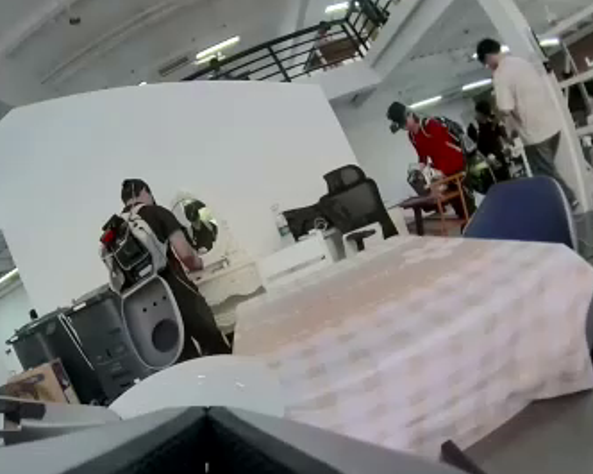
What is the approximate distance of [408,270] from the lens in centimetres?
69.5

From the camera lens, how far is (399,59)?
3584 mm

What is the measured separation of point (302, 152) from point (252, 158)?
0.47m

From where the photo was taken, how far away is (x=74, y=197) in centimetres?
209.8

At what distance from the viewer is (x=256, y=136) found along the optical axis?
247.9 cm

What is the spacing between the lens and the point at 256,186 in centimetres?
247.4

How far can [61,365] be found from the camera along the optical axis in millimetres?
1454

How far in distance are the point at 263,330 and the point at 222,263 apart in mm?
1702

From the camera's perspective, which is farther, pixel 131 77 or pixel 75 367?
pixel 131 77

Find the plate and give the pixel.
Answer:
[195,387]

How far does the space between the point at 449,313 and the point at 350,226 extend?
5.250 feet

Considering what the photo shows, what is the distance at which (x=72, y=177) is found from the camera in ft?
6.87

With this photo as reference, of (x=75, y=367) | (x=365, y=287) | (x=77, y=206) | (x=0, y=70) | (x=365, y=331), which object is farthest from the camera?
(x=0, y=70)

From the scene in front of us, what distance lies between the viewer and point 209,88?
94.17 inches

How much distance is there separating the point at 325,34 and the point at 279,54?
84.2 centimetres

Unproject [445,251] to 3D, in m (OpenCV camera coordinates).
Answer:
(0.395, 0.030, 0.722)

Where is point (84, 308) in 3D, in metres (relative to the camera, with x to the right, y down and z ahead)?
(-1.528, 0.513, 1.529)

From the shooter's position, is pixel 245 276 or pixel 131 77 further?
pixel 131 77
